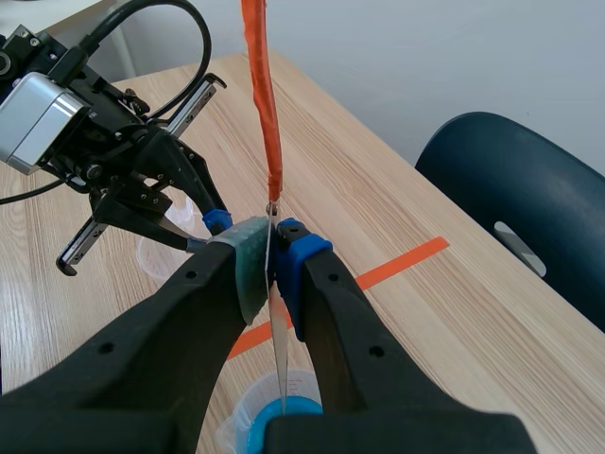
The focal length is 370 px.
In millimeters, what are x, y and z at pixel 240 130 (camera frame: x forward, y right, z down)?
(669, -123, -170)

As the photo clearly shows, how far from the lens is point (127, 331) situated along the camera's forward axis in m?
0.068

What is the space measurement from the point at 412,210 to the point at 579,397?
28.9cm

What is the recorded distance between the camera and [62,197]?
55.9cm

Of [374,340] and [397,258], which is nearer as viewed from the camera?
[374,340]

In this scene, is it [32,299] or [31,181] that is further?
[31,181]

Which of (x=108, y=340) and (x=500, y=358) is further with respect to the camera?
(x=500, y=358)

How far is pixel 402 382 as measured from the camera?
0.061 meters

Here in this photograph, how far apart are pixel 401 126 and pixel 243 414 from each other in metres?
0.923

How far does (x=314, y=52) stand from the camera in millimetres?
938

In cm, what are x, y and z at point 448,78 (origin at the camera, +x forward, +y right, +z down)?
(90.8, 34.6, -36.2)

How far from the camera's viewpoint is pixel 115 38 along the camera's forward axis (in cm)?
107.9

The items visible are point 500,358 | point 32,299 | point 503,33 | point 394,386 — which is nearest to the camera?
point 394,386

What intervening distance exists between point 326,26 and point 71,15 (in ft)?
2.141

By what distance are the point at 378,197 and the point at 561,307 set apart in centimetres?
27.1

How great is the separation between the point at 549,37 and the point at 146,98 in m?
0.841

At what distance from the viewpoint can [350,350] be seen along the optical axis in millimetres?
67

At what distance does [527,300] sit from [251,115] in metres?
0.540

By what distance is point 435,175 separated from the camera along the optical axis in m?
0.645

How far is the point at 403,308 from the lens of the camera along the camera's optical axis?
437mm

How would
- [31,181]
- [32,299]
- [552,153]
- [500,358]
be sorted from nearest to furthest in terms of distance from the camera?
[500,358] → [32,299] → [552,153] → [31,181]

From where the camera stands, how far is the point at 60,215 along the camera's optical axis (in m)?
0.536

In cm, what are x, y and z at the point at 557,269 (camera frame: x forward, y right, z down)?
(51.0, 34.7, 6.1)
